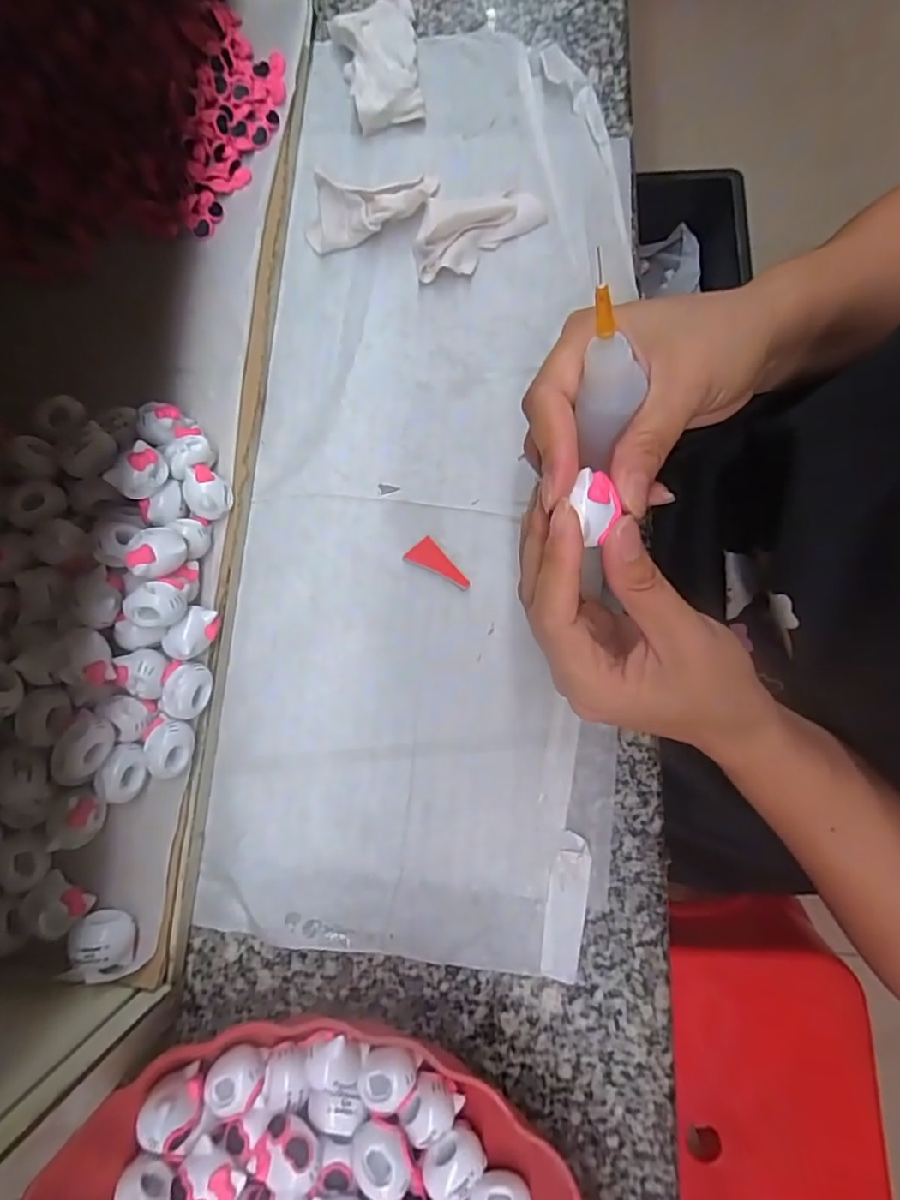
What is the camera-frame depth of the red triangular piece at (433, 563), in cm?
30.2
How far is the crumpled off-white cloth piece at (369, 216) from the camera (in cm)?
33.4
